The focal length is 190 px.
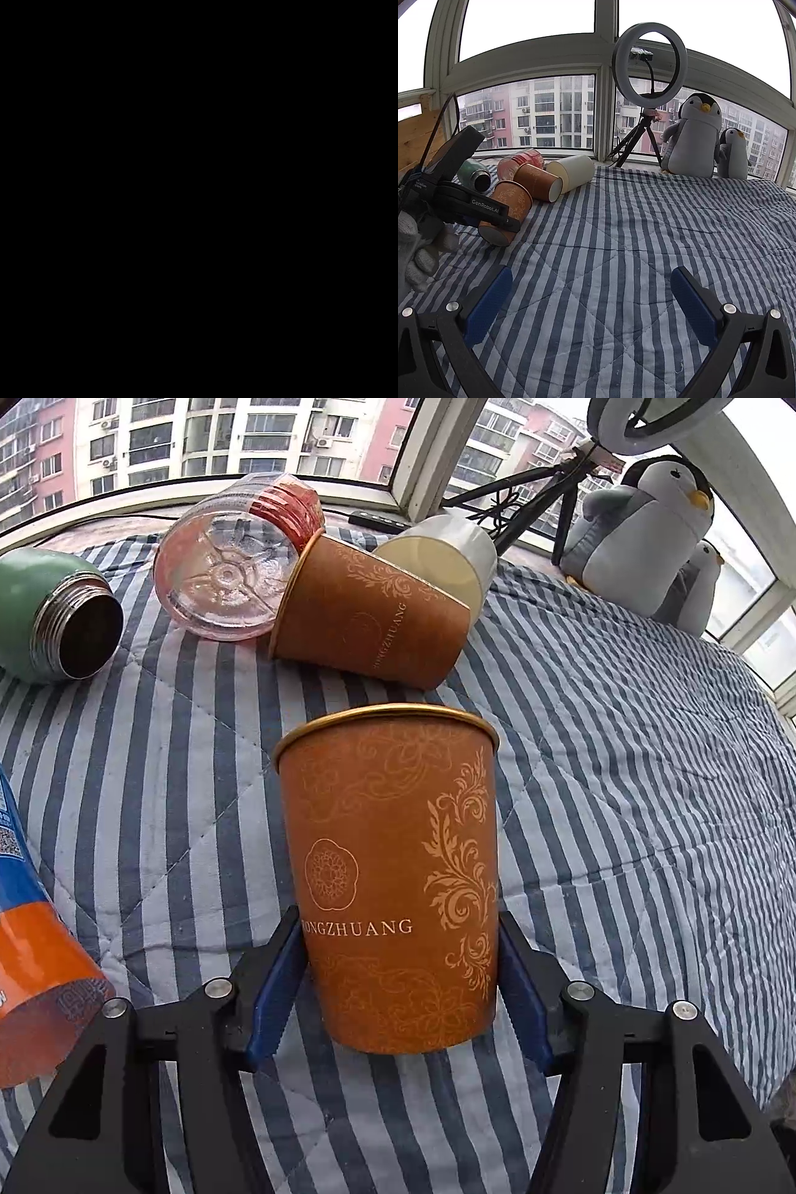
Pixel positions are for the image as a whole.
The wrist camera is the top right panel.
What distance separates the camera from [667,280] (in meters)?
0.219

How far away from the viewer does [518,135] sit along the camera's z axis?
68.7 centimetres

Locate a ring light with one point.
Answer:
[651,59]

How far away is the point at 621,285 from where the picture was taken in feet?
0.696

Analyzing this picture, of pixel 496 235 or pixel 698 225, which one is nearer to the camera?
pixel 496 235

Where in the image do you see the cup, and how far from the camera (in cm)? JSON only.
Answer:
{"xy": [515, 199], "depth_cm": 26.7}

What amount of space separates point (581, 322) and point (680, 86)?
0.611 m

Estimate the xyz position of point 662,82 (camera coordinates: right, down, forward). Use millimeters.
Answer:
(206, -362, 481)

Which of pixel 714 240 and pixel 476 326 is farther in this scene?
pixel 714 240

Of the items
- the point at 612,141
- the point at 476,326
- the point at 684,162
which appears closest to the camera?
the point at 476,326

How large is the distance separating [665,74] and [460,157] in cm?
58.1

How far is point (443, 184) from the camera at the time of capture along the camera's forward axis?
0.450 ft

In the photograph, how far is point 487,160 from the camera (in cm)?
66.4

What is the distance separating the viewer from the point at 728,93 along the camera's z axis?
18.79 inches

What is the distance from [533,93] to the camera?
596mm

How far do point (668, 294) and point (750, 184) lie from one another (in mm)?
530

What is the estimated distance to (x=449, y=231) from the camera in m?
0.159

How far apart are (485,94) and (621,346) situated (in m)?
0.883

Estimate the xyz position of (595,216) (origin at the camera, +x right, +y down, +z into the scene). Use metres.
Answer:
(-0.003, 0.031, 0.337)
